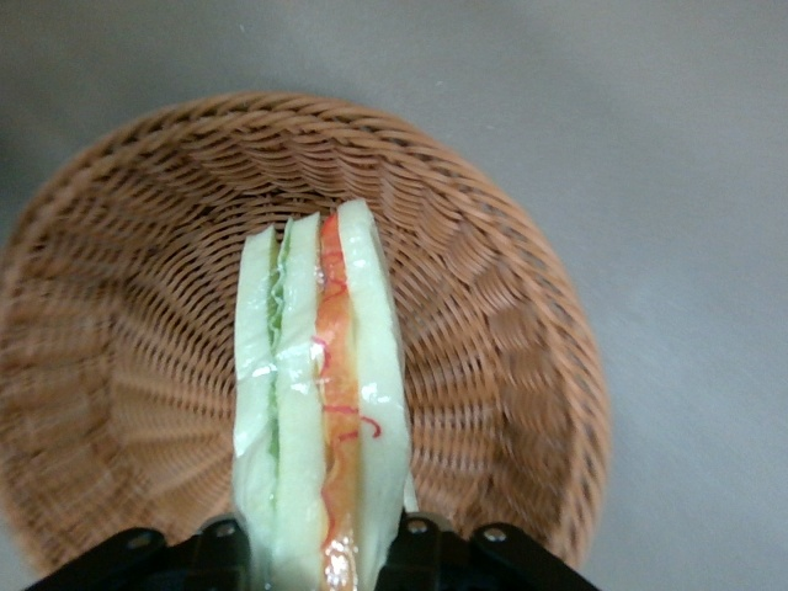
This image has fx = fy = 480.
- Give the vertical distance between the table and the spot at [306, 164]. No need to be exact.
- Relative to the table, the height of the spot at [306, 164] is 35 millimeters.
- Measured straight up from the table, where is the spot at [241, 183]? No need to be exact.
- The spot at [241, 183] is 24 millimeters above the table.
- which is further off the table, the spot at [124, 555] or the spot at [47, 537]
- The one that's higher is the spot at [124, 555].
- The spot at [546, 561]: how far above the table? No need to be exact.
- Relative to the table, the height of the spot at [546, 561] is 154 millimeters.
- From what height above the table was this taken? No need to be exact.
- The camera is 243 millimeters above the table.
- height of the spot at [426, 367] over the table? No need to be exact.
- Relative to the table, the height of the spot at [426, 367] is 15 millimeters.
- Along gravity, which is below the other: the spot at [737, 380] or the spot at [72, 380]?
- Of the spot at [737, 380] and the spot at [72, 380], the spot at [737, 380] is lower.
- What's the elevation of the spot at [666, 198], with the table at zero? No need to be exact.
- The spot at [666, 198] is 0 millimeters above the table.
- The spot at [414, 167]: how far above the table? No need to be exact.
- Measured up from the table, the spot at [414, 167] is at 57 millimeters.
